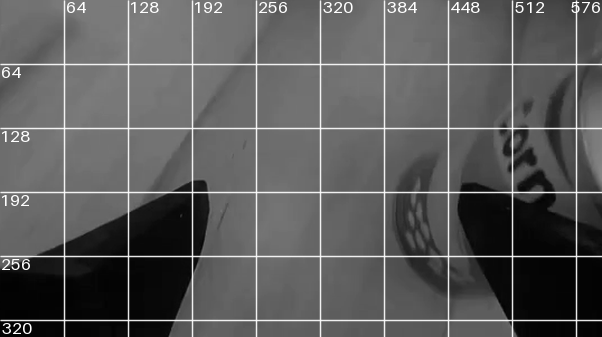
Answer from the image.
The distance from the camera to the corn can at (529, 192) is 90 millimetres.
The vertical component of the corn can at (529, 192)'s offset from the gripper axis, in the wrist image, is 12 millimetres up.
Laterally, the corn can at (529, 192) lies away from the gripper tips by 45 millimetres to the right.
